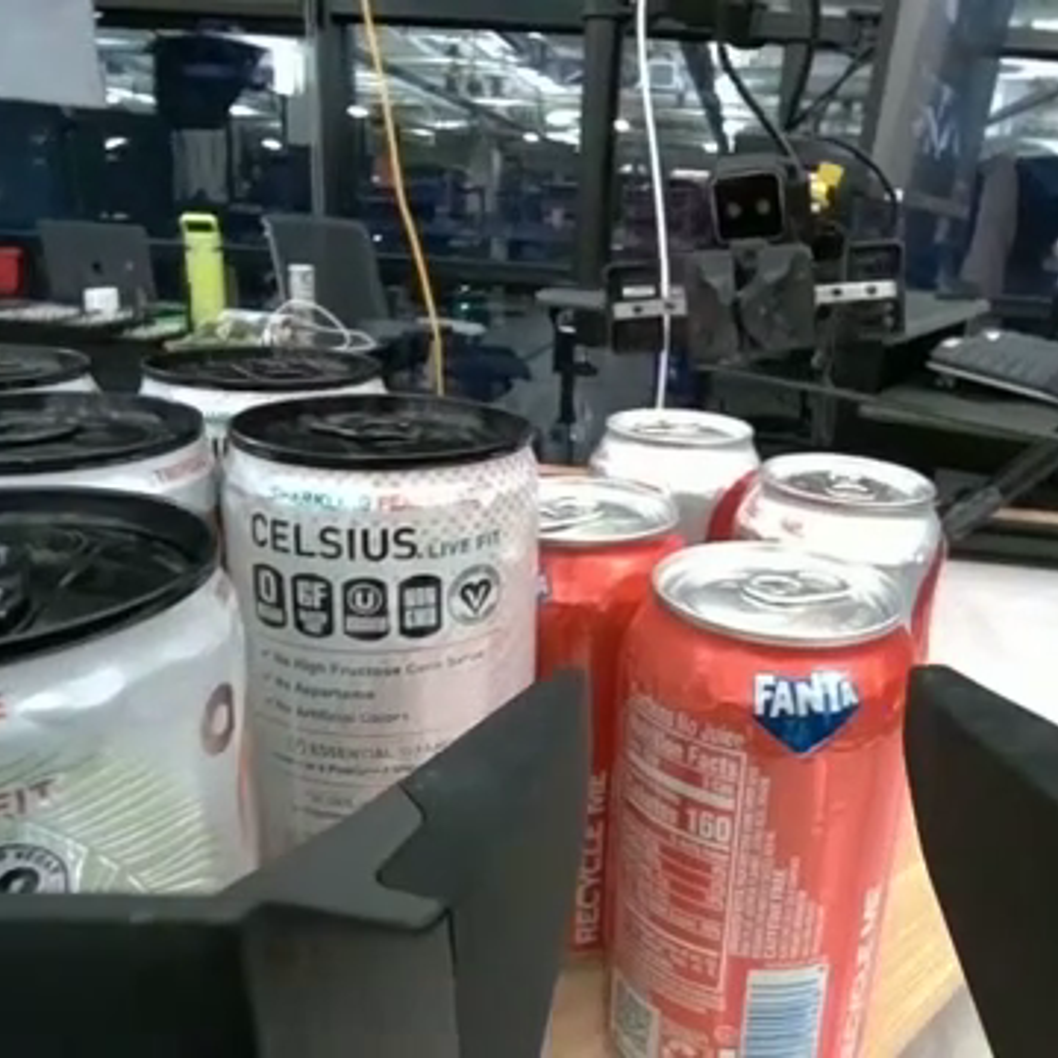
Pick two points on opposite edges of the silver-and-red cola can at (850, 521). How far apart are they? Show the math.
Physical span ≈ 6.1 cm
Opposite edges: (767, 465), (935, 578)
Apparent span = √((935 − 767)² + (578 − 465)²) = 202 px
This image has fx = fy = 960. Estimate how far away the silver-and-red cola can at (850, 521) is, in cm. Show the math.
Distance = focal length × physical span / apparent span = 960 × 6.1 / 202 = 29.0 cm
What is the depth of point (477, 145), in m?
3.296
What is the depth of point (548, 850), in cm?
8.1
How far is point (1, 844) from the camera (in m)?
0.085
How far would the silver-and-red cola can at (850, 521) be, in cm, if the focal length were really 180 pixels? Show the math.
Distance = focal length × physical span / apparent span = 180 × 6.1 / 202 = 5.4 cm
